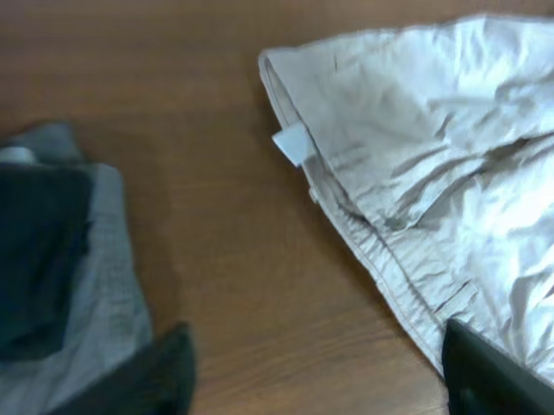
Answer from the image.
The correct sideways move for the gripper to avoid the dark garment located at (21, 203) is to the right.
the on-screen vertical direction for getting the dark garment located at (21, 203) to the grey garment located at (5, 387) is down
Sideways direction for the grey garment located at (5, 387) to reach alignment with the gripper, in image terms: right.
